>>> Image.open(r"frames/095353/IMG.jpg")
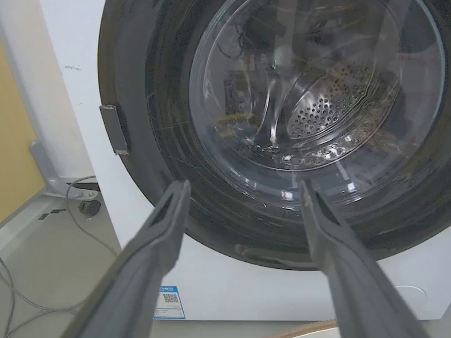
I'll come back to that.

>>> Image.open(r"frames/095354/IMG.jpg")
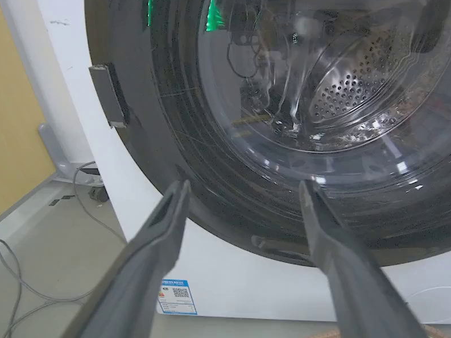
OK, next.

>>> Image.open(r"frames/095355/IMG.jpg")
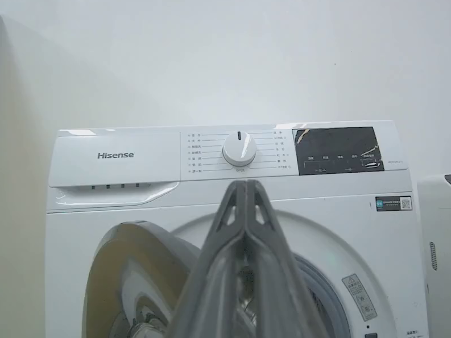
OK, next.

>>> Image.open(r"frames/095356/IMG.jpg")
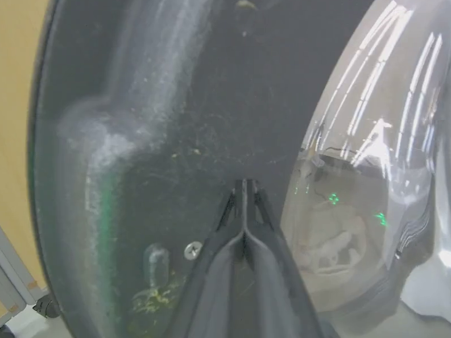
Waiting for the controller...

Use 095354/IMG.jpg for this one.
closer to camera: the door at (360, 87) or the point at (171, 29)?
point at (171, 29)
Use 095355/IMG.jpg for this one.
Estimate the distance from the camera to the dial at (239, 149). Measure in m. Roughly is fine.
0.47
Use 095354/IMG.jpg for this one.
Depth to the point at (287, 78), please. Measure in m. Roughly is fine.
0.31
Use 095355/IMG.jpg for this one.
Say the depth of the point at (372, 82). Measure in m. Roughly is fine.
0.92
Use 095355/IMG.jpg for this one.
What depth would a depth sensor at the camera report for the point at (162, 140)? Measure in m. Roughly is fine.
0.49
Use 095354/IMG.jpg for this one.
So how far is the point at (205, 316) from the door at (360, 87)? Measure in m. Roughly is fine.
0.50
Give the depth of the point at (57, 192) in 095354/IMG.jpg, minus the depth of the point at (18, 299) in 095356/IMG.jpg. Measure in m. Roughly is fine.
0.45
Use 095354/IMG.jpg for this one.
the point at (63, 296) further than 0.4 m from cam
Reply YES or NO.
YES
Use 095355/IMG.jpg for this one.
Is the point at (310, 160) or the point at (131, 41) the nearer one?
point at (310, 160)
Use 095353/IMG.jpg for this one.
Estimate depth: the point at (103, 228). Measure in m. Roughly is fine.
0.92
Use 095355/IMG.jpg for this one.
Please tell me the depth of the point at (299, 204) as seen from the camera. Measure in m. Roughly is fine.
0.46
